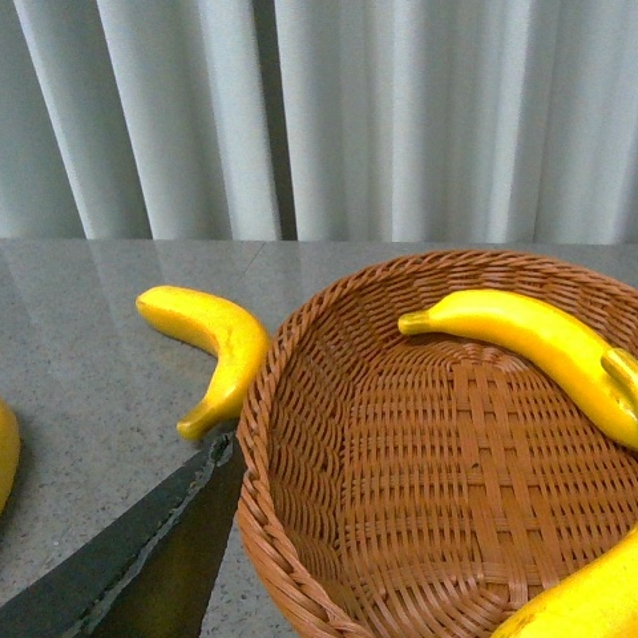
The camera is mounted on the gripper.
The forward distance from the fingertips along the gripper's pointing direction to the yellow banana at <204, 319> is 25.9 centimeters.
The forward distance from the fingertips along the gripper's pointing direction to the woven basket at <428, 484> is 12.5 centimeters.
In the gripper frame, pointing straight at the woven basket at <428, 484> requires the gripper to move down.
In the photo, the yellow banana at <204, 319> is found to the left of the gripper.
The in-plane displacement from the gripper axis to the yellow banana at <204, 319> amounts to 15.0 centimeters to the left and 11.9 centimeters down.
